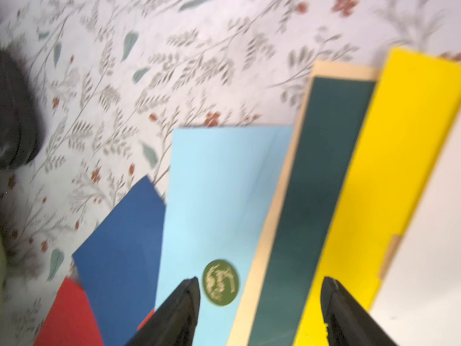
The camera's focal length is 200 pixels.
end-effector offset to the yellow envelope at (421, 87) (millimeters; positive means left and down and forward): (-98, -79, +72)
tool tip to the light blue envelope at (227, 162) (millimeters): 97
